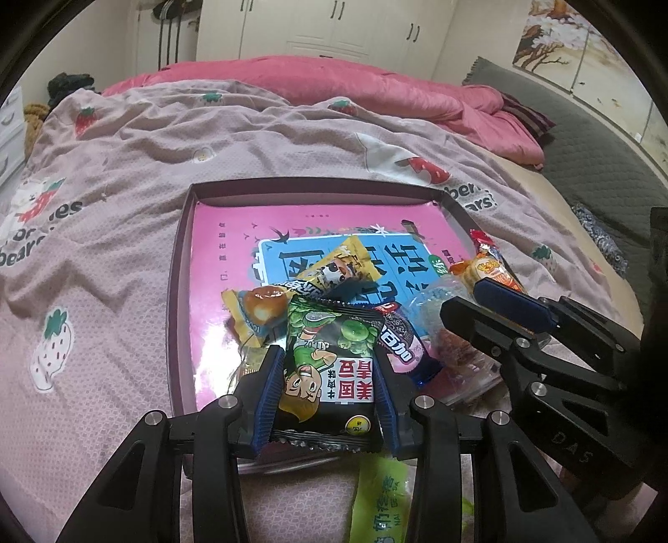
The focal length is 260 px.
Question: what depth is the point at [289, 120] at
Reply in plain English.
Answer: The depth of the point at [289, 120] is 14.9 inches.

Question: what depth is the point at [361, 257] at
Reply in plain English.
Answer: The depth of the point at [361, 257] is 7.7 inches.

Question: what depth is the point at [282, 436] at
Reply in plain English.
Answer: The depth of the point at [282, 436] is 3.7 inches.

